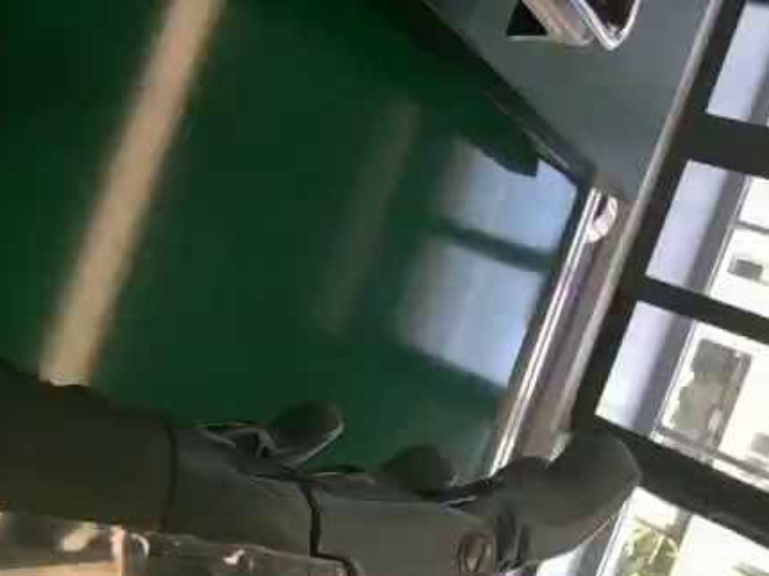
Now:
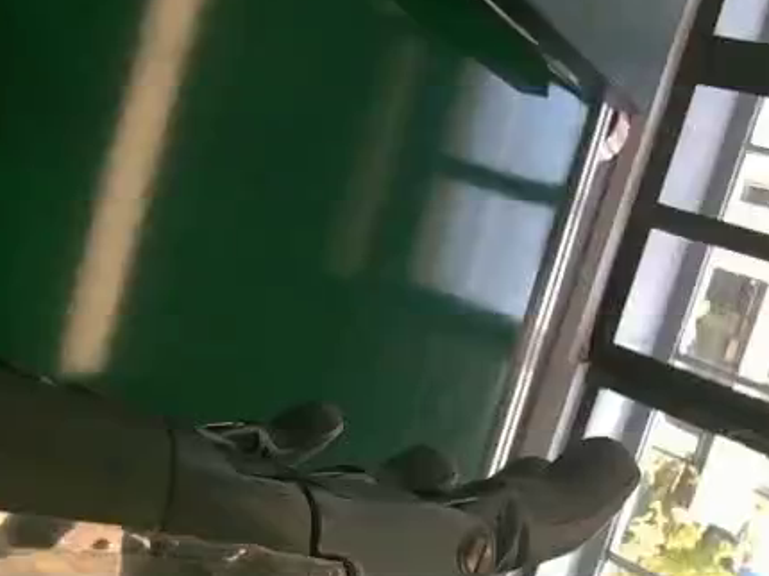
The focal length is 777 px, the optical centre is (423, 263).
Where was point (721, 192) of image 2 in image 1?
[708, 265]
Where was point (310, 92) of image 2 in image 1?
[295, 168]
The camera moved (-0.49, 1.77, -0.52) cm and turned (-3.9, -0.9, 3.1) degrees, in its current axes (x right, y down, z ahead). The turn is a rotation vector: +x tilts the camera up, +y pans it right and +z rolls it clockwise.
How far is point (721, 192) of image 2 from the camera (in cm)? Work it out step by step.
In image 1: (708, 265)
Lens distortion: small
Without the rotation = (708, 265) rotated by (3.9, 0.9, -3.1) degrees = (721, 196)
Disparity in y = 196 - 192 = 4 px, too small to triangulate
Depth by eye: about 332.8 cm
